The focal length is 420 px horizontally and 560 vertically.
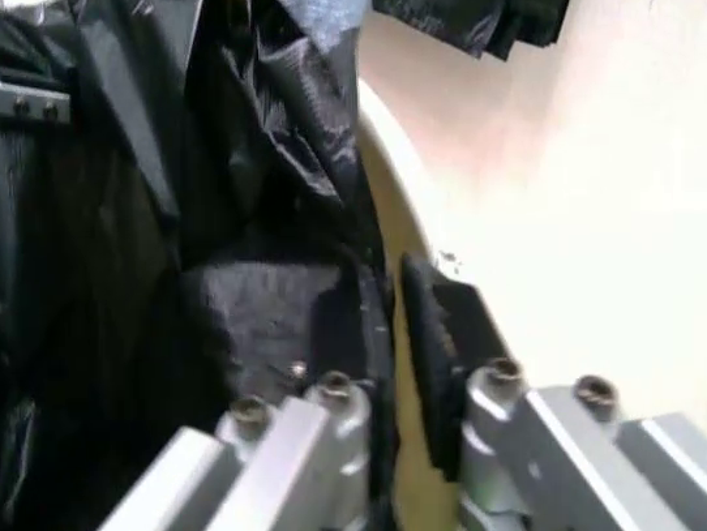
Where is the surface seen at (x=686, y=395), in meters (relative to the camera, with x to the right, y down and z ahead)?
(0.304, 0.090, 0.394)

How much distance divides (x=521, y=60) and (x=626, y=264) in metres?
0.16

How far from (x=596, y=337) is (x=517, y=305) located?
0.242 ft

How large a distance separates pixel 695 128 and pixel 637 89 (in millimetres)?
47

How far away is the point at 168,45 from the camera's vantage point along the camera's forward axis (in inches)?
5.84

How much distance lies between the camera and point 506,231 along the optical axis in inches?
16.45

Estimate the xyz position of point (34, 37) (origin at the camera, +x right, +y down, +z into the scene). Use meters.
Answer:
(-0.129, -0.069, 0.165)

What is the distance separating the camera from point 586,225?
386mm

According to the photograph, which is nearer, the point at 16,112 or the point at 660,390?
the point at 16,112

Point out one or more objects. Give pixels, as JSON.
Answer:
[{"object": "trash bin", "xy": [415, 493]}]

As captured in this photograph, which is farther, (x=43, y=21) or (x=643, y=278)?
(x=643, y=278)

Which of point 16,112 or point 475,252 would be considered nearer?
point 16,112

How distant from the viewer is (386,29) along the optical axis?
0.41 meters

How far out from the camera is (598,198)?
37.6 cm

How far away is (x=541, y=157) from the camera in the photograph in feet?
1.26

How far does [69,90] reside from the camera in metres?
0.17

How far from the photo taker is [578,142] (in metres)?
0.37

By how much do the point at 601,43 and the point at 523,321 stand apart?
0.20 m
